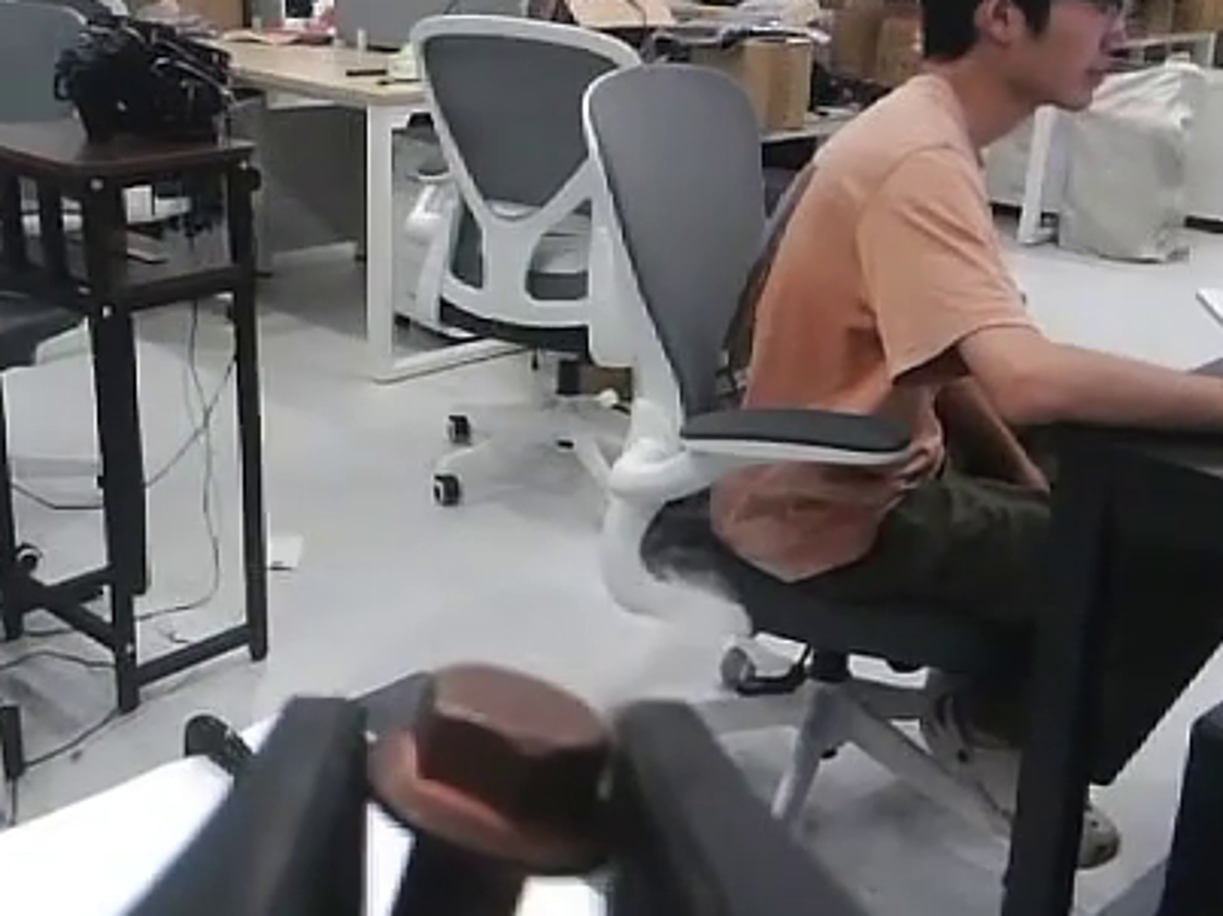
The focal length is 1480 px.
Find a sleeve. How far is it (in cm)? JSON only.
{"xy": [939, 283], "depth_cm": 149.4}
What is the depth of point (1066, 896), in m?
1.548
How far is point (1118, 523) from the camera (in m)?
1.384
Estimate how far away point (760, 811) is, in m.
0.097
